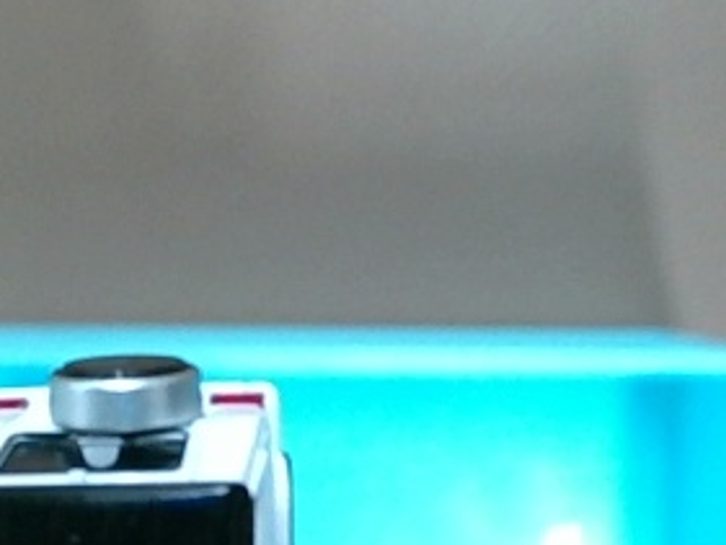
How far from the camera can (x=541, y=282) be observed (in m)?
0.28

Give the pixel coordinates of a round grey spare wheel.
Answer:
[127, 388]

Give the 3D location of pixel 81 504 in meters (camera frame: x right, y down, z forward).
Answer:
(-0.033, 0.027, 0.113)

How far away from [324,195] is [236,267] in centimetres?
3.0

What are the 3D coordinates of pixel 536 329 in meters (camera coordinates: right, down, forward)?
(0.045, 0.016, 0.276)

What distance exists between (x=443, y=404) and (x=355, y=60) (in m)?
0.09

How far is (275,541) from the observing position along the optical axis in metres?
0.14

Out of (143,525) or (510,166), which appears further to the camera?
(510,166)

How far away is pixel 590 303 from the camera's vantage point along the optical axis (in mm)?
276

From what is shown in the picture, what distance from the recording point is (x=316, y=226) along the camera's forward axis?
0.27 m

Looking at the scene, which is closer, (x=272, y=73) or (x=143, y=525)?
(x=143, y=525)

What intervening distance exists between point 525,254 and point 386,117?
5.1 cm

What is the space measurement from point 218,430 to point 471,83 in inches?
6.35

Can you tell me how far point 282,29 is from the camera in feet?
0.88

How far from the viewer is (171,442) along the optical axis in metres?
0.13

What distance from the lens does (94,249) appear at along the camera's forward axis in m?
0.27

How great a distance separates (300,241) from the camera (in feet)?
0.89
